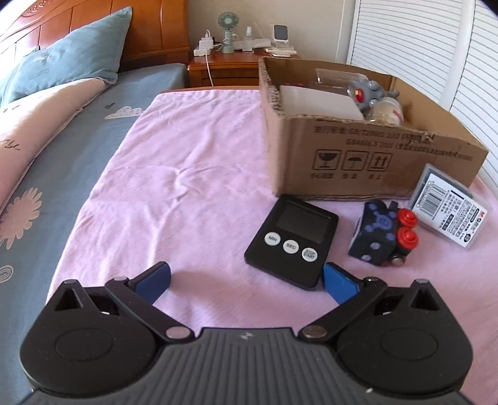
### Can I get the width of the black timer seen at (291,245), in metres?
0.05m

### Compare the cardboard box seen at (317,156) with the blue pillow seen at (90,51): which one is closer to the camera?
the cardboard box

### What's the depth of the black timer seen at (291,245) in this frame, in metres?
0.16m

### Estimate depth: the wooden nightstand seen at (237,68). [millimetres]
754mm

